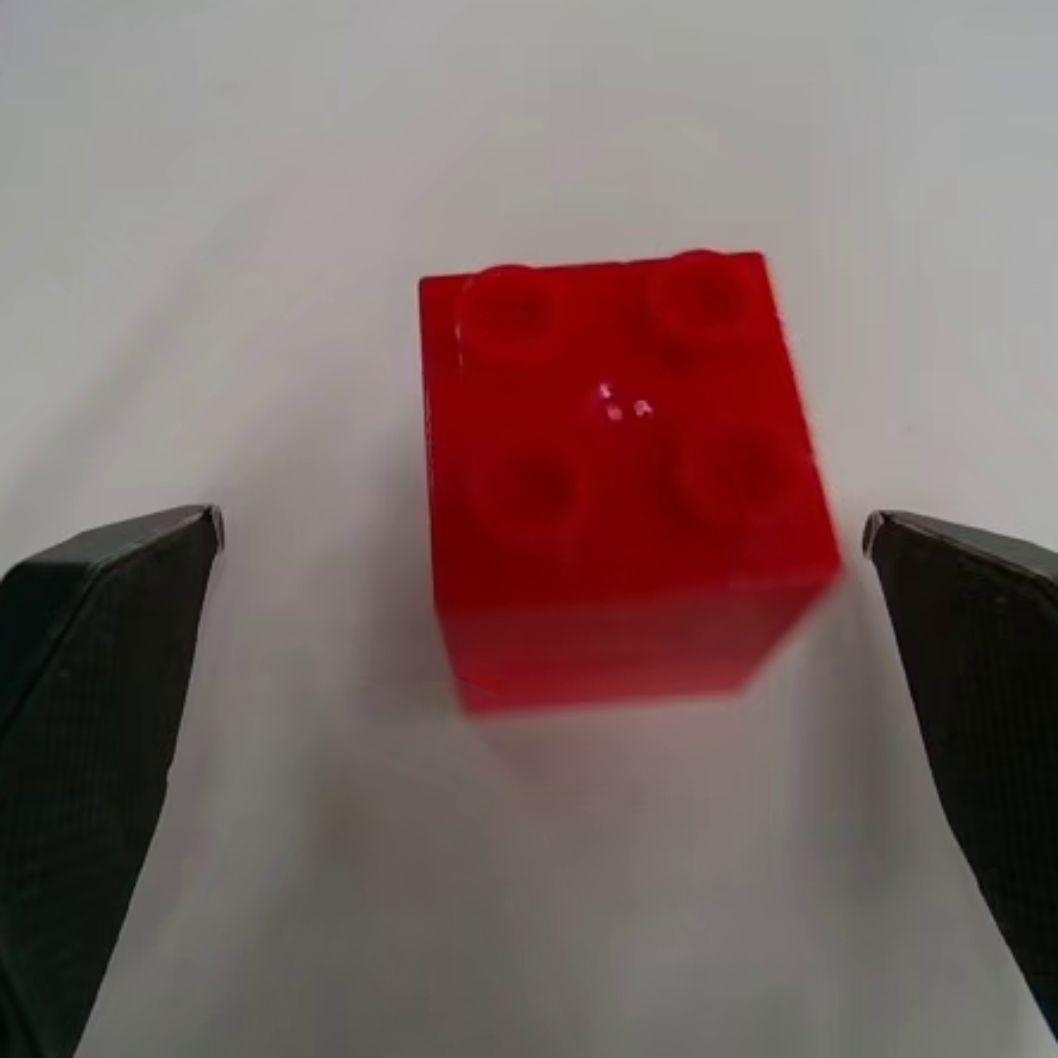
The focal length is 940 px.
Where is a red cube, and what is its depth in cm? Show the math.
Pixel: (635, 532)
Edge pixels: (429, 493), (814, 464)
Apparent size = √((814 - 429)² + (493 - 464)²) = 386 px
Physical size ≈ 3.1 cm
Depth = focal length × physical size / apparent size = 940 × 3.1 / 386 = 7.5 cm
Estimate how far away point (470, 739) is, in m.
0.101
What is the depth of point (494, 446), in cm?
7.8
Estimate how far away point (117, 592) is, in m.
0.075
